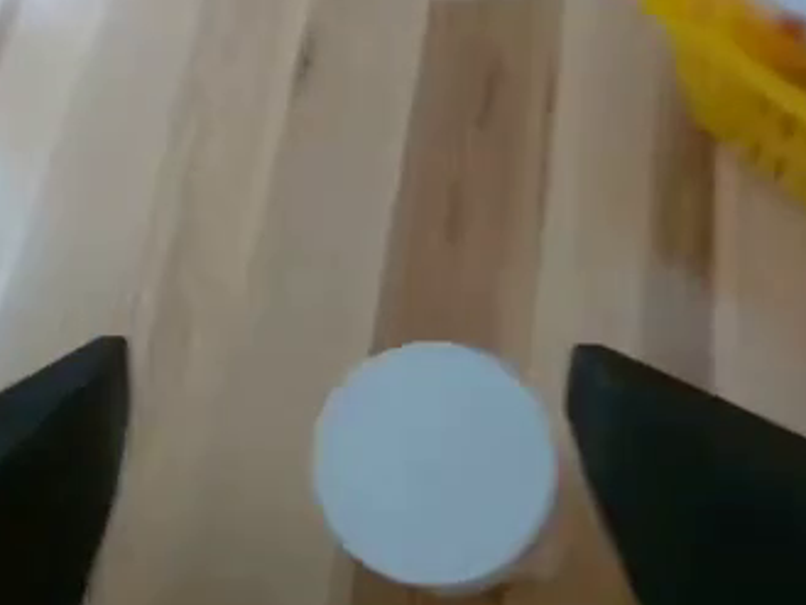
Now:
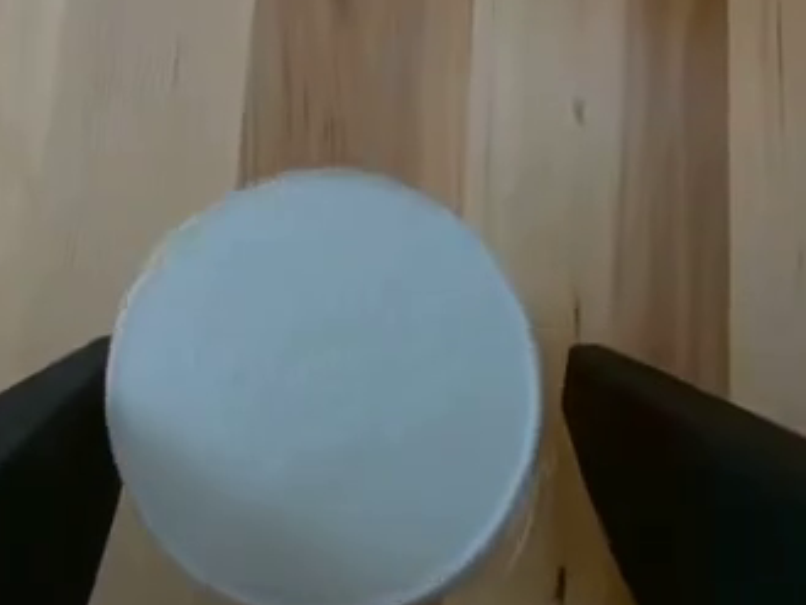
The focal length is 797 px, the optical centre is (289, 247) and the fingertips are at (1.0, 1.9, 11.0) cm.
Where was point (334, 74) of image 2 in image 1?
[444, 279]
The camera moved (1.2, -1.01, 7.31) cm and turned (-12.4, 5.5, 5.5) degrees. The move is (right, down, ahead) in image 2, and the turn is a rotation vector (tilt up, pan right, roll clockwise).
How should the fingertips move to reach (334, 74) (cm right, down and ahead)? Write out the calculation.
Match in image 1: (444, 279)
Lens distortion: small
Without the rotation = (444, 279) rotated by (12.4, -5.5, -5.5) degrees = (362, 94)
Disparity in x = 362 - 334 = 28 px
Pixels from centre = 362 - 289 = 73 px
Depth = (focal length * move right - pixels from centre * move ahead) / disparity = (797 * 1.2 - 73 * 7.31) / 28 = (956.4 - 533.63) / 28 = 422.77 / 28 = 15.1 cm
Right of the camera = (x - centre x) * depth / focal length = (334 - 289) * 15.1 / 797 = 0.9 cm
Down from the camera = (y - centre y) * depth / focal length = (74 - 247) * 15.1 / 797 = -3.3 cm
From the fingertips = (right, down, depth) - fingertips = (0.9, -3.3, 15.1) - (1.0, 1.9, 11.0) = (-0.1, -5.2, 4.1) cm
Would closing now pinch that exact spot? no
